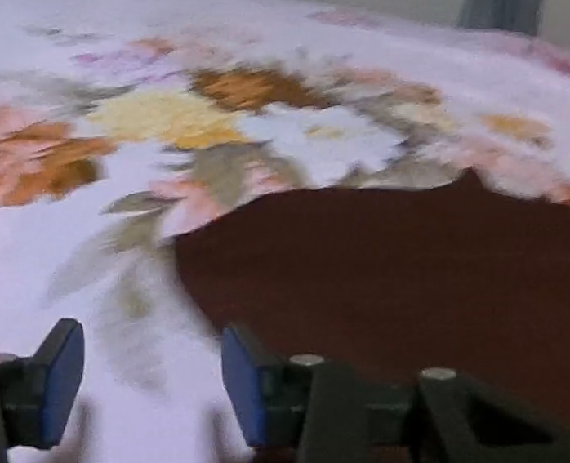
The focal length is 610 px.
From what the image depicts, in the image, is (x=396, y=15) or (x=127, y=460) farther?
(x=396, y=15)

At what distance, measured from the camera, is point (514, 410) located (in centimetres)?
9.2

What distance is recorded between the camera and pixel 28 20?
1.967 ft

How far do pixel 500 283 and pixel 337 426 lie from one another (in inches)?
9.27

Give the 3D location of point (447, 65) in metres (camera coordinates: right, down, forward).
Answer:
(0.221, -0.212, 0.762)

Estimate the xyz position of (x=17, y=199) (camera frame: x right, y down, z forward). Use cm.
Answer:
(-13.3, -1.5, 28.2)

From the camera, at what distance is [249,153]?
38.1cm

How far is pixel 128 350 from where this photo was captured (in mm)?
216

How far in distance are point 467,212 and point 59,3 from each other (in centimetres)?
59.6

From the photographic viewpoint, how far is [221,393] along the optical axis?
20.9 cm

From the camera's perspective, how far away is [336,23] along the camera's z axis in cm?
88.3

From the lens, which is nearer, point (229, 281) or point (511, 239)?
point (229, 281)

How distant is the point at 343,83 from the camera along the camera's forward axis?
0.577 m

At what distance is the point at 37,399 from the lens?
95 mm

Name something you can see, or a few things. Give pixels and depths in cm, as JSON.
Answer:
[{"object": "dark maroon garment", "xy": [458, 290], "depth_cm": 28.4}]

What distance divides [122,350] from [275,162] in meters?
0.193

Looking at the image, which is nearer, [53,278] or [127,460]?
[127,460]

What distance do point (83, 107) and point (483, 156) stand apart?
1.031 feet
